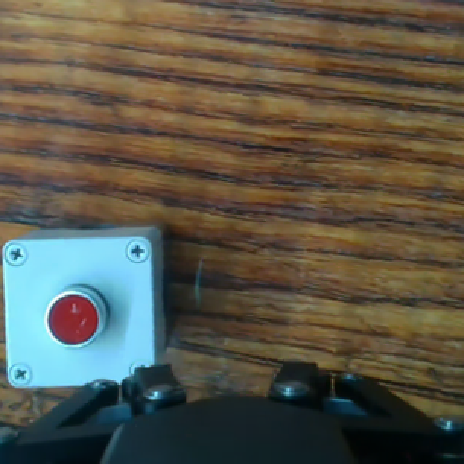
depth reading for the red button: 31.8 cm.
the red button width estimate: 2.4 cm.
